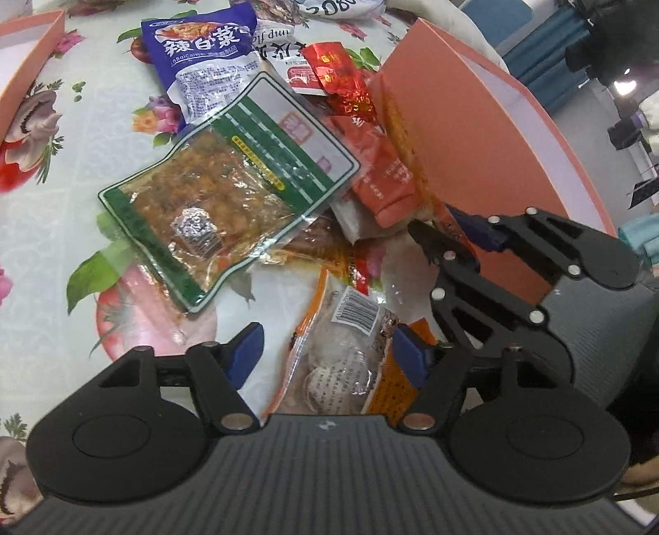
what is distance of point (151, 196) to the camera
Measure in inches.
Depth: 5.9 in.
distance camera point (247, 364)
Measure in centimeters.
Depth: 11.2 cm.
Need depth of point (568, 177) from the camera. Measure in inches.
Depth: 14.2 in.
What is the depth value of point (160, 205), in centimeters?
I'd say 15.0 cm.
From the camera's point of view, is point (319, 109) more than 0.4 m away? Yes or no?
no
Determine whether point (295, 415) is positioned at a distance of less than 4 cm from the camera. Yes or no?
no
